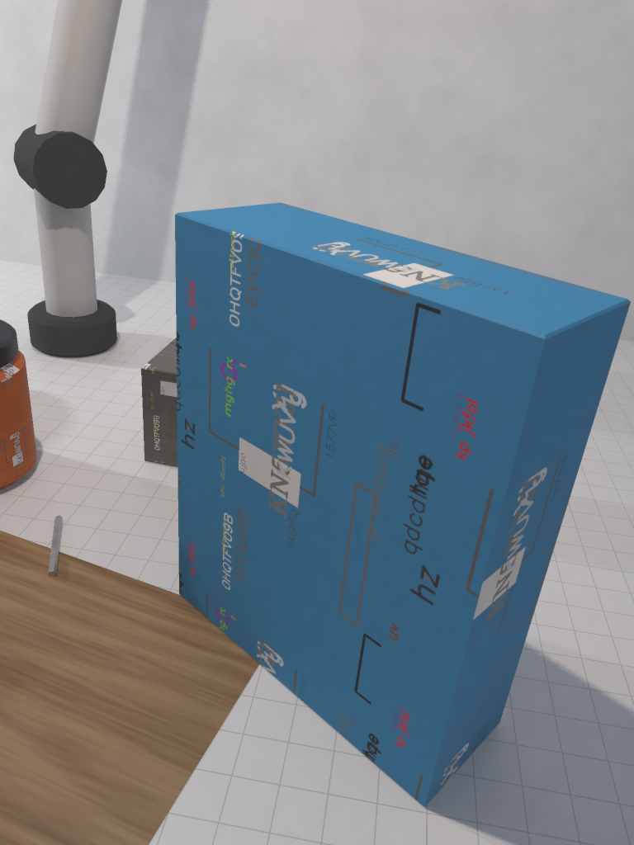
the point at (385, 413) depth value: 0.229 metres.
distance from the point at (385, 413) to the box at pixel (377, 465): 0.021 metres.
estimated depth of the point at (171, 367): 0.457 metres.
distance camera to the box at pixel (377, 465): 0.239 metres.
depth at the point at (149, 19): 0.730 metres.
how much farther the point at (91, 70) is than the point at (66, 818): 0.289 metres.
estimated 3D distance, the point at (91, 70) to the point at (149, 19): 0.233 metres.
